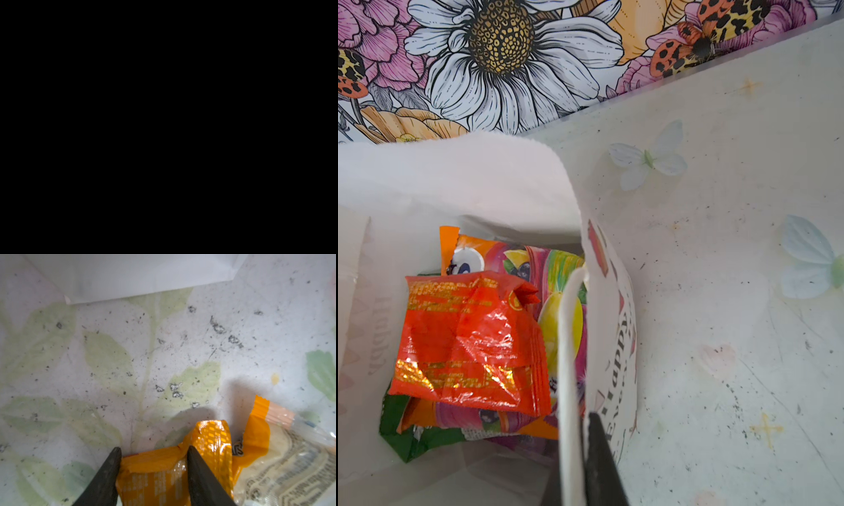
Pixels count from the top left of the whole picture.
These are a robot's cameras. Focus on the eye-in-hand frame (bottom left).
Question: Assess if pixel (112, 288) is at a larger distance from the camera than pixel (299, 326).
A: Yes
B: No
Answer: B

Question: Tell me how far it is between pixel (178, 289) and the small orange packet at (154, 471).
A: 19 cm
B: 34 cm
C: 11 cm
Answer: C

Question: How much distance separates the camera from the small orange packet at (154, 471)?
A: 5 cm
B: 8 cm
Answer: B

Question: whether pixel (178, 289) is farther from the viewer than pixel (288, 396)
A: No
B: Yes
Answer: A

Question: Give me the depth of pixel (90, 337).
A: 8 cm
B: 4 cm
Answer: A

